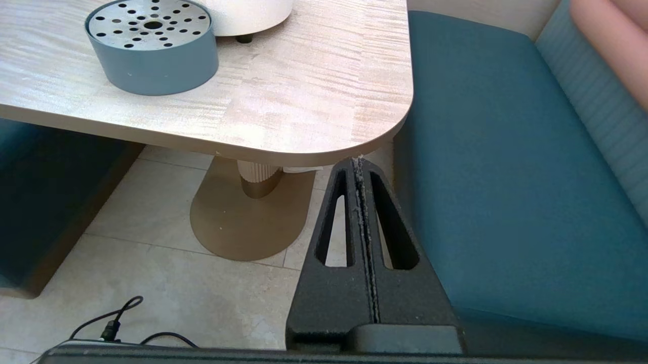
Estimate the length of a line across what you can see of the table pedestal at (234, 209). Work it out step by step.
Physical span ≈ 38.6 cm
Edges: (192, 203), (305, 220)
Span in pixels = √((305 − 192)² + (220 − 203)²) = 114 px
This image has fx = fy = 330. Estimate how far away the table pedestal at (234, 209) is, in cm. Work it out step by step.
Depth = focal length × physical span ÷ span in pixels = 330 × 38.6 ÷ 114 = 111.7 cm
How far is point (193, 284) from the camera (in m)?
0.94
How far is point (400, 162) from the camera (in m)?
0.95
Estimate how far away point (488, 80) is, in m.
1.03
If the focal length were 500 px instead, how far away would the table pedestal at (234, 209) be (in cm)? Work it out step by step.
Depth = focal length × physical span ÷ span in pixels = 500 × 38.6 ÷ 114 = 169.3 cm
